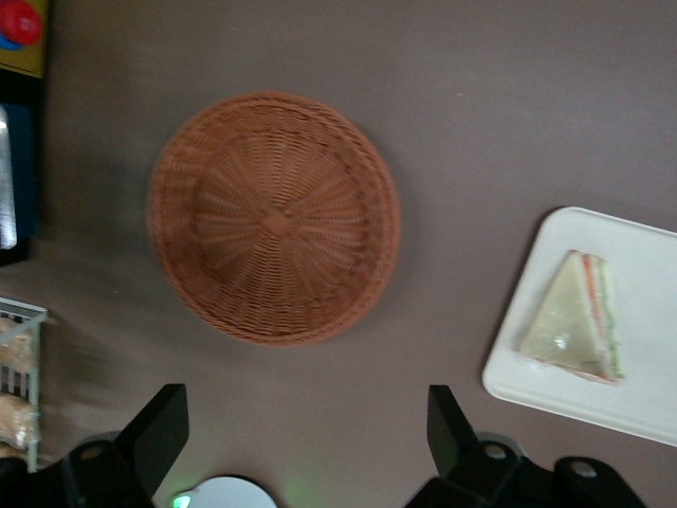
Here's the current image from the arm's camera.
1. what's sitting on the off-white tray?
a wrapped sandwich wedge
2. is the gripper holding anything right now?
No, the gripper isn't holding anything.
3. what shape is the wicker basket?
The wicker basket is round.
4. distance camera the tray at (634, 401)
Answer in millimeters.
532 millimetres
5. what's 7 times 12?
7 times 12 is 84.
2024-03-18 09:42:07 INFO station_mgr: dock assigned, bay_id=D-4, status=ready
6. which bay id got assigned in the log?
D-4
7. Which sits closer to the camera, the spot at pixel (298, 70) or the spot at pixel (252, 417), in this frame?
the spot at pixel (298, 70)
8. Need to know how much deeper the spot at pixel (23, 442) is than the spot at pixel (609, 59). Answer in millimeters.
175 millimetres
